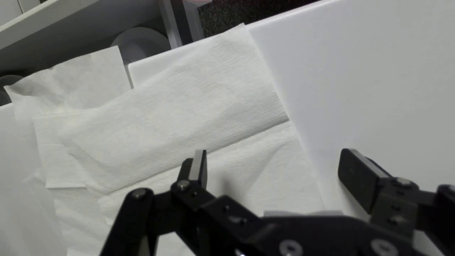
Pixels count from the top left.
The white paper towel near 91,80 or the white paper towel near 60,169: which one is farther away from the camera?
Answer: the white paper towel near 60,169
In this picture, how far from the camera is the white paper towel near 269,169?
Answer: about 17.9 cm
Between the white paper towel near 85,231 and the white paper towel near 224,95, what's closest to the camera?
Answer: the white paper towel near 224,95
